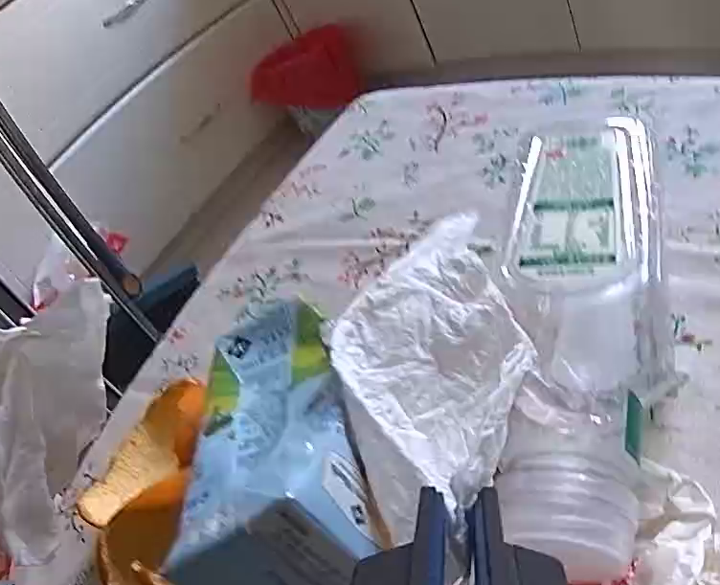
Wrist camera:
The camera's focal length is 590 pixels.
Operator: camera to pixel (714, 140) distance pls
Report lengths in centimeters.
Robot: 25.7
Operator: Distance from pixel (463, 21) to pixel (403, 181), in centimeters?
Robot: 107.6
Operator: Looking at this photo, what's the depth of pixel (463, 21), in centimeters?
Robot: 123.9
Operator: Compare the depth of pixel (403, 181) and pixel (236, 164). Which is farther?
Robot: pixel (236, 164)
